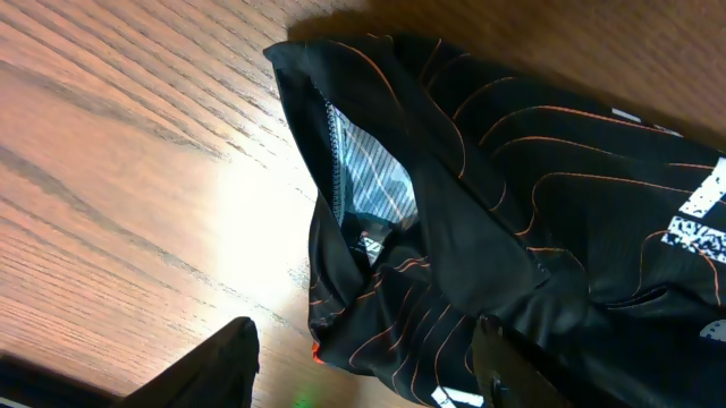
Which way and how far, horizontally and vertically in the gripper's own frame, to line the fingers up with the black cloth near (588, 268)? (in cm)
right 9.8; down 2.3
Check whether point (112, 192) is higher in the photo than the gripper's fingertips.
yes
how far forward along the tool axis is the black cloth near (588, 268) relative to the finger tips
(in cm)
6.1
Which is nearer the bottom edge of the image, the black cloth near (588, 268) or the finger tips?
the finger tips
